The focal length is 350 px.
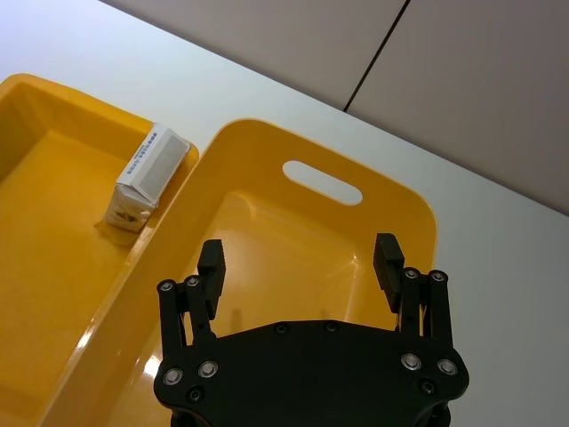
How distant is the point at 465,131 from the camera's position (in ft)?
1.533

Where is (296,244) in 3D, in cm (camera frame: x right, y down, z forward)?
(1.1, 3.4, 37.6)

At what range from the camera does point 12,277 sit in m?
0.298

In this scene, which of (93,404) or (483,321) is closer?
(93,404)

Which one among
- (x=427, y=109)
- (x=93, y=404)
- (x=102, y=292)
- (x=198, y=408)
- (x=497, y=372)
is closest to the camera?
(x=198, y=408)

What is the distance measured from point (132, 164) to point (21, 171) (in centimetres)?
16.3

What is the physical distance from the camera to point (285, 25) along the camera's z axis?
43.4cm

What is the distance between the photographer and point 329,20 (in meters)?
0.411

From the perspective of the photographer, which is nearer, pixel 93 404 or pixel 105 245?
pixel 93 404

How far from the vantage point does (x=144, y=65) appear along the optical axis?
1.459ft

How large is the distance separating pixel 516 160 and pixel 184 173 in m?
0.445

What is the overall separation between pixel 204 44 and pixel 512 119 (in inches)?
16.48

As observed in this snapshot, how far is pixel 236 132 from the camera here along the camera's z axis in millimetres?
289

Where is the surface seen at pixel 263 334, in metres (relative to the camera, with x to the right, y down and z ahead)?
(-0.008, 0.042, 0.119)

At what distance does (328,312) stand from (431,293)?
21.9 cm

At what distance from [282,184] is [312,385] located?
25.8 centimetres

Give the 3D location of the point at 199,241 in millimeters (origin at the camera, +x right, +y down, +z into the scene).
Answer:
(-85, 28, 344)

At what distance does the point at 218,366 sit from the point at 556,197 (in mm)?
577

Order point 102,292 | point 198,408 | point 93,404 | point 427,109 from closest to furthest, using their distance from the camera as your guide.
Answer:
point 198,408 → point 93,404 → point 102,292 → point 427,109

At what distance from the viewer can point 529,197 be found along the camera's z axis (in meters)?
0.519

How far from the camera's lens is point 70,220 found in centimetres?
32.8

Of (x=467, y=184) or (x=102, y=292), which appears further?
(x=467, y=184)

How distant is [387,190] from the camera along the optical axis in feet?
0.989
